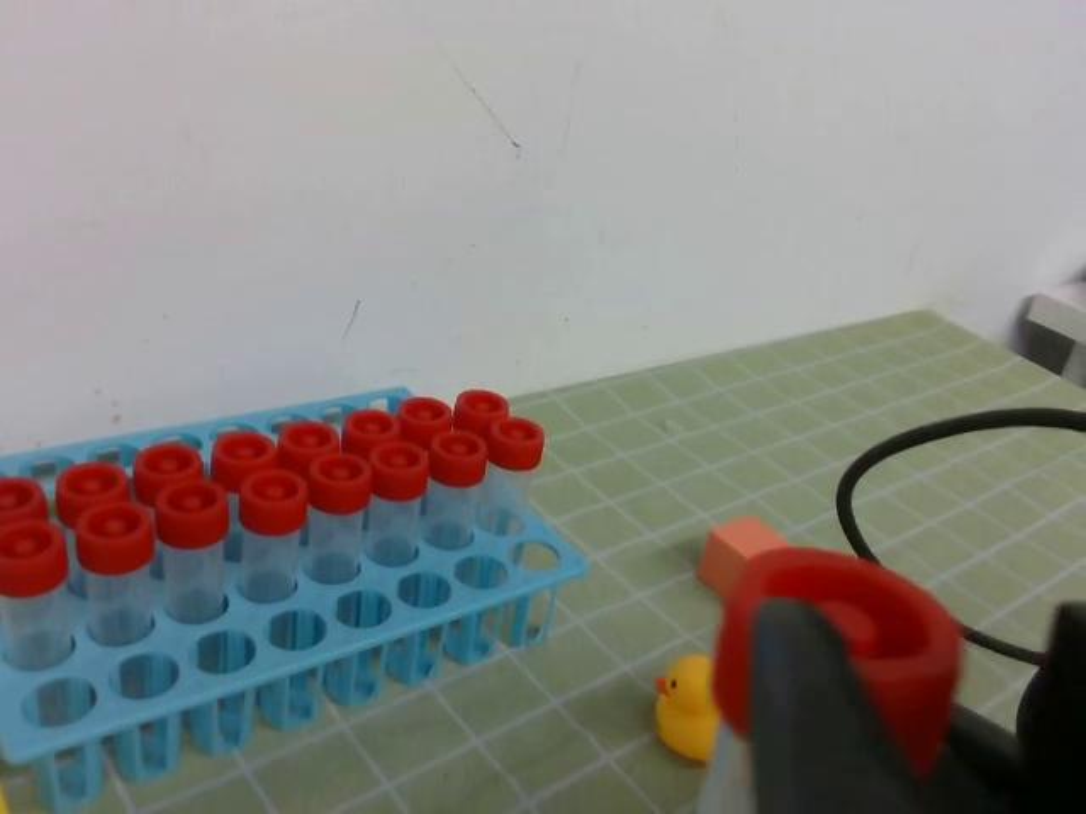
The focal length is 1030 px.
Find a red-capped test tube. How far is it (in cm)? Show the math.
Location: (36, 618)
Edges: (29, 519), (38, 668)
Size in the image = √((38 - 29)² + (668 - 519)²) = 149 px
Actual size ≈ 6.1 cm
Depth = focal length · actual size / size in the image = 1030 · 6.1 / 149 = 42.2 cm
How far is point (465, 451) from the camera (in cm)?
52.2
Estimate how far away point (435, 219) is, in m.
0.654
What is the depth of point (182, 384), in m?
0.603
